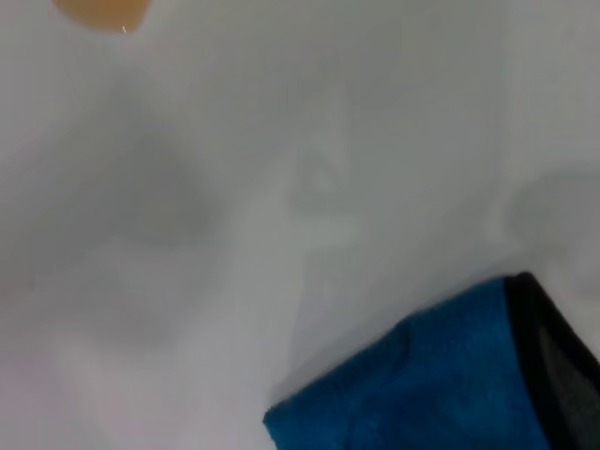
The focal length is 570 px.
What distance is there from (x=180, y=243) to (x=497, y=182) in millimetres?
118

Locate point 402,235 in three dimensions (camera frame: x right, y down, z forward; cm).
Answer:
(3.5, 0.3, 20.8)

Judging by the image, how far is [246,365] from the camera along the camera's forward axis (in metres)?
0.209

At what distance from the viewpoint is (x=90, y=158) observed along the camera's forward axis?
8.39 inches

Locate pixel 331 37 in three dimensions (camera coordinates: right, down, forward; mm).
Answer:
(9, -70, 212)

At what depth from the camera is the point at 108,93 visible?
21.4 centimetres

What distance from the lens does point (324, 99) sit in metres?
0.211

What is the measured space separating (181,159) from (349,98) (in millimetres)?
66

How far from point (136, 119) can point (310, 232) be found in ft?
0.254

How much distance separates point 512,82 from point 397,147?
0.047 m

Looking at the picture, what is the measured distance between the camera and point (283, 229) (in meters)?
0.210

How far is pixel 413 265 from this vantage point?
208mm

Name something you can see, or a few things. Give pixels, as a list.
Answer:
- brown water stains (101, 10)
- blue rag (441, 376)

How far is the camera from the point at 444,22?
209mm

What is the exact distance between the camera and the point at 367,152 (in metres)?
0.210
